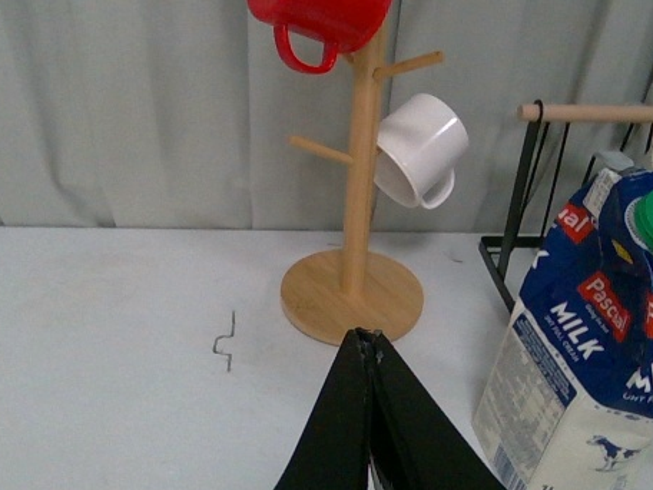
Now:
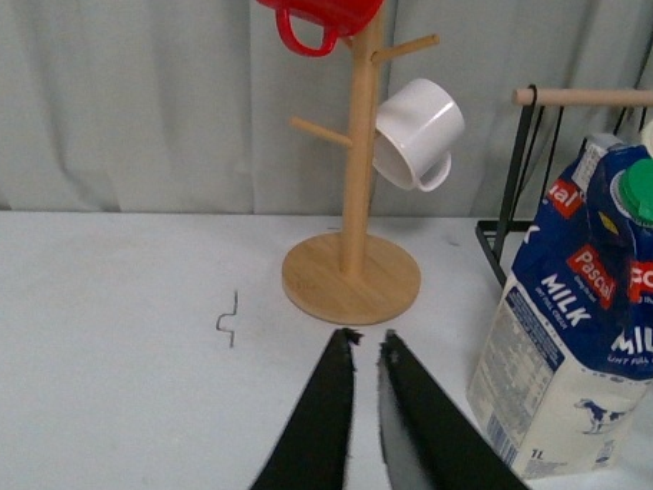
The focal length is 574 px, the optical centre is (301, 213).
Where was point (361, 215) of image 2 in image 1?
[362, 234]
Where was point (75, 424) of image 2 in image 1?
[65, 455]
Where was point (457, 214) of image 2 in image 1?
[460, 229]
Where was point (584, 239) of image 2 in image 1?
[596, 266]
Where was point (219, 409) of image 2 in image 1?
[215, 437]
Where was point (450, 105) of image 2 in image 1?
[453, 121]
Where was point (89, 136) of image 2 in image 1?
[83, 151]
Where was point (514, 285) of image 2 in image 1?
[522, 313]
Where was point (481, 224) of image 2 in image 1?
[485, 240]
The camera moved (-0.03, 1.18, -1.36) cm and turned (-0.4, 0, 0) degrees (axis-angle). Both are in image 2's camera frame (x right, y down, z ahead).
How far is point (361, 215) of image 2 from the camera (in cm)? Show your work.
In image 1: (362, 234)
Lens distortion: small
Corrected for the turn = (362, 234) rotated by (0.4, 0, 0) degrees = (362, 230)
Shift in y = 230 - 215 = 15 px
Pixels from centre = 230 - 213 = 17 px
Depth = (focal length * move down - pixels from centre * move ahead) / shift = (574 * 1.18 - 17 * (-1.36)) / 15 = (677.32 - (-23.12)) / 15 = 700.44 / 15 = 46.7 cm
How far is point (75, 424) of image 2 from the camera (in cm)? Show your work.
In image 1: (65, 455)
Lens distortion: small
Corrected for the turn = (65, 455) rotated by (0.4, 0, 0) degrees = (66, 450)
Shift in y = 450 - 424 = 26 px
Pixels from centre = 450 - 213 = 237 px
Depth = (focal length * move down - pixels from centre * move ahead) / shift = (574 * 1.18 - 237 * (-1.36)) / 26 = (677.32 - (-322.32)) / 26 = 999.64 / 26 = 38.4 cm
